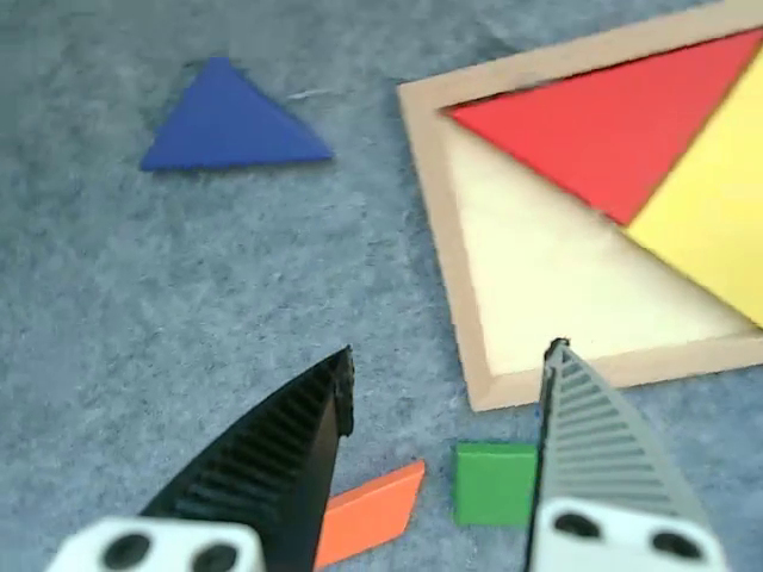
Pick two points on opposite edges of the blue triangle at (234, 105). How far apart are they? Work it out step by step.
True span ~ 3.1 cm
Endpoints: (233, 66), (237, 166)
Apparent span = sqrt((237 - 233)**2 + (166 - 66)**2) = 100 px
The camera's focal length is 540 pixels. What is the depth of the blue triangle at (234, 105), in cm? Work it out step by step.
Depth = focal length * true span / apparent span = 540 * 3.1 / 100 = 16.7 cm
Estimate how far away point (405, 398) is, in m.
0.216
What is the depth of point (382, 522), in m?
0.226
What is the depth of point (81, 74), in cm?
18.1
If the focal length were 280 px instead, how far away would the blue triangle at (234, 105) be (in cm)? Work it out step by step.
Depth = focal length * true span / apparent span = 280 * 3.1 / 100 = 8.7 cm
